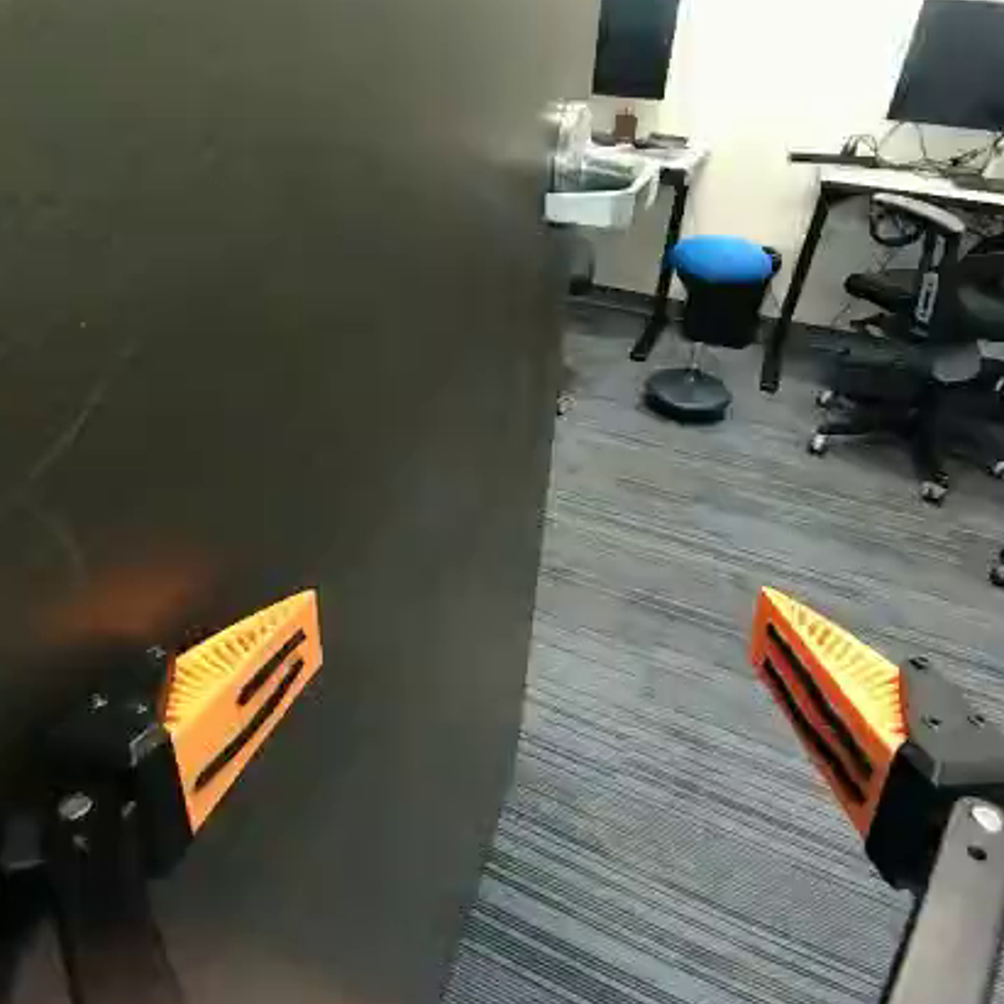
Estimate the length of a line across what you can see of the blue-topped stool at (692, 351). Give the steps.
True span: about 60.0 cm
Edge pixels: (671, 415), (732, 238)
Span in the image = sqrt((732 - 671)^2 + (415 - 238)^2) = 187 px
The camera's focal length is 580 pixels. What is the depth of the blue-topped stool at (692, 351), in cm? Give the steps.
Distance = focal length * true span / span in the image = 580 * 60.0 / 187 = 186.1 cm
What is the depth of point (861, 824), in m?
0.123
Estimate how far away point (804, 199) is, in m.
2.412
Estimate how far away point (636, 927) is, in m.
0.882
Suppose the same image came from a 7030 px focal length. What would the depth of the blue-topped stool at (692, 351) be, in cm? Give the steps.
Distance = focal length * true span / span in the image = 7030 * 60.0 / 187 = 2255.6 cm
